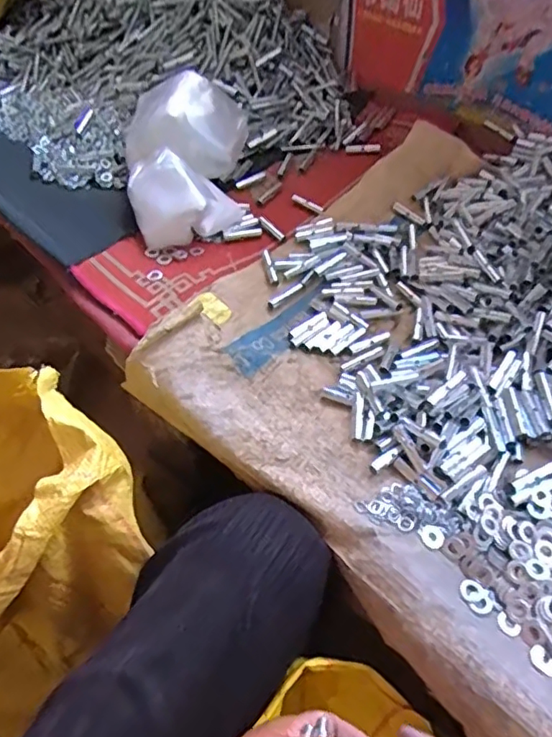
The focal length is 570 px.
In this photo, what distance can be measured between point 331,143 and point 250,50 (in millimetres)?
170

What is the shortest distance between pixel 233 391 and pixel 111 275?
0.606 ft

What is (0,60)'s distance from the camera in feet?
2.678

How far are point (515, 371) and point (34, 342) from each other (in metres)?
0.881

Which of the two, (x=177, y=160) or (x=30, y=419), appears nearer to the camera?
(x=30, y=419)

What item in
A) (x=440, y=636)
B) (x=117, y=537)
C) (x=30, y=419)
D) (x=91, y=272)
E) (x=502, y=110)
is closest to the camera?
(x=440, y=636)

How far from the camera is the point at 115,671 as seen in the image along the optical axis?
369 mm

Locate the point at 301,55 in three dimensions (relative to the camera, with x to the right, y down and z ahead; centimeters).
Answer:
(3.5, -43.1, 78.3)

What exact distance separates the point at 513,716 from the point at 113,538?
30.4 centimetres

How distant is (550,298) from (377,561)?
11.70 inches

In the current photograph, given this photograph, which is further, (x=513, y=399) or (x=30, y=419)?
(x=30, y=419)

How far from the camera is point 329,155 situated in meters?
0.717

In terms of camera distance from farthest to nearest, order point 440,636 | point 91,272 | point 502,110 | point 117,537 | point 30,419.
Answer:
point 502,110 > point 91,272 > point 30,419 > point 117,537 > point 440,636

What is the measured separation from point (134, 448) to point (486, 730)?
58.5 cm

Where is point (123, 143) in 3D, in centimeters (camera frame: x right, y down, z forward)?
(-19.1, -28.2, 71.2)

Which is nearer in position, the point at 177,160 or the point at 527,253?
the point at 527,253

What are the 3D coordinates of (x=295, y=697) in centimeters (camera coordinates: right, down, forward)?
(1.5, 25.6, 44.2)

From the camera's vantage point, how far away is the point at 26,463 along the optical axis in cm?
54.4

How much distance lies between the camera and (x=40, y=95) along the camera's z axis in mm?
788

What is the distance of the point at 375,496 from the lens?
1.468ft

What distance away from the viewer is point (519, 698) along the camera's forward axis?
0.364 m

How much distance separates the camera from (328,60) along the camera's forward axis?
2.619 ft

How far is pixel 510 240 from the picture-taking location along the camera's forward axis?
0.576m
